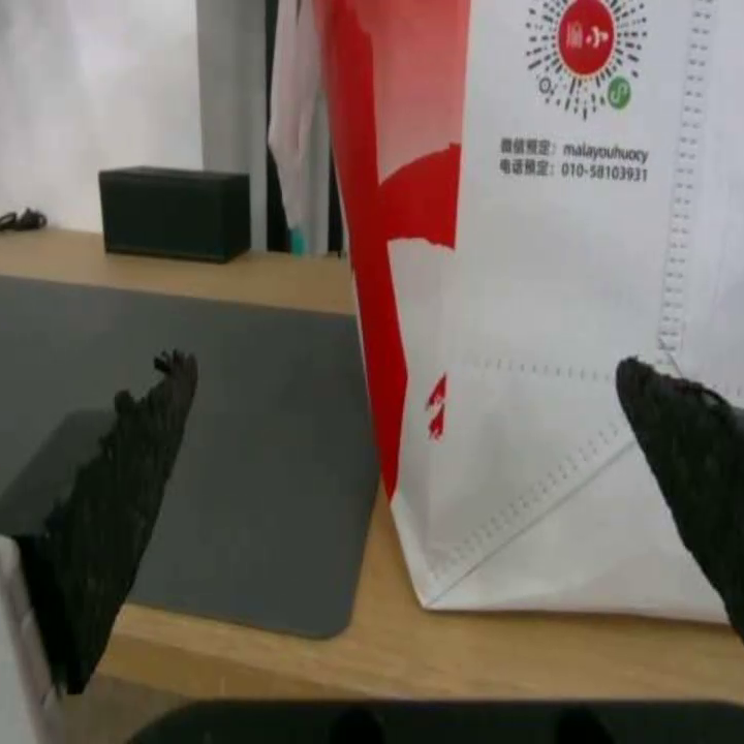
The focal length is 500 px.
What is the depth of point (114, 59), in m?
0.852
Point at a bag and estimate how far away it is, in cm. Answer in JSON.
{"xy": [588, 184], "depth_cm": 19.8}
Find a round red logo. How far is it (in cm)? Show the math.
Position in the image: (588, 58)
Endpoints: (558, 38), (614, 38)
Size in pixels = 614 - 558 = 56 px
Physical size: about 2.1 cm
Distance = focal length * physical size / size in pixels = 500 * 2.1 / 56 = 18.8 cm
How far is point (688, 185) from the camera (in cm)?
19.5
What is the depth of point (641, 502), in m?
0.227
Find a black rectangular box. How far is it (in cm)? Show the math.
Position in the image: (172, 213)
Endpoints: (101, 207), (249, 220)
Size in pixels = sqrt((249 - 101)^2 + (220 - 207)^2) = 149 px
Physical size: about 22.7 cm
Distance = focal length * physical size / size in pixels = 500 * 22.7 / 149 = 76.2 cm
